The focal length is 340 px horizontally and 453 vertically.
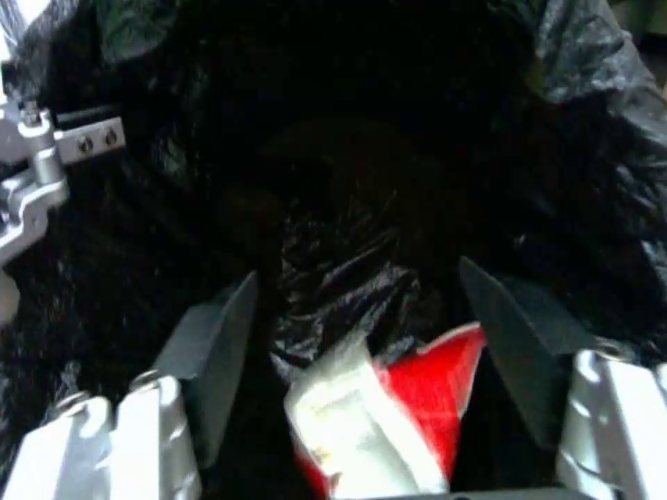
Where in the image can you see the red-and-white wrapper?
(388, 409)

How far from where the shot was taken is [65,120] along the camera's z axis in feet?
0.51

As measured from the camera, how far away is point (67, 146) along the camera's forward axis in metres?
0.15

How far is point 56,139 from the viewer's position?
0.14m

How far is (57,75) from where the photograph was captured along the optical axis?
0.15 metres

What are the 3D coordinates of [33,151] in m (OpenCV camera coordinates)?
(-0.119, -0.029, 0.137)

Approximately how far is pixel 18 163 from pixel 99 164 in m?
0.04

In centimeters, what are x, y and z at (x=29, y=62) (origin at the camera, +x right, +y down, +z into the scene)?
(-12.5, -5.8, 14.2)

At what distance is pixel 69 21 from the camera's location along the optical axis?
13.8 cm

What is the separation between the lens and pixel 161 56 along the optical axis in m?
0.17

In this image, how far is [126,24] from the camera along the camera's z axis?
15.2 cm

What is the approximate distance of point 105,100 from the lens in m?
0.17
